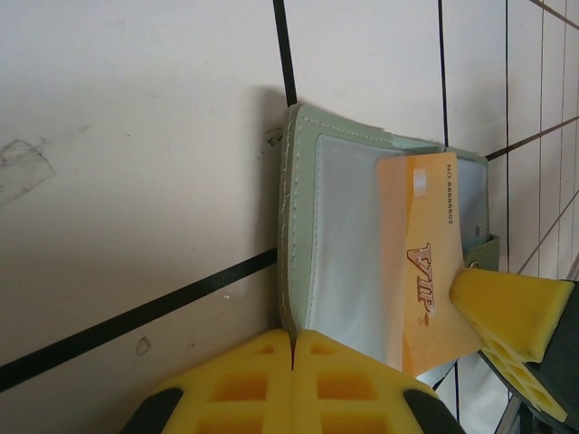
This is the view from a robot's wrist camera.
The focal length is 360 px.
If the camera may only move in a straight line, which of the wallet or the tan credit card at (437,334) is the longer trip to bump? the tan credit card
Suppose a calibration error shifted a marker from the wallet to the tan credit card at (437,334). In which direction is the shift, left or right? right
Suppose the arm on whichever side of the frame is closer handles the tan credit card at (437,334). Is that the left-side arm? no
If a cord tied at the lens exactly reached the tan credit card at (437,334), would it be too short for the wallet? no
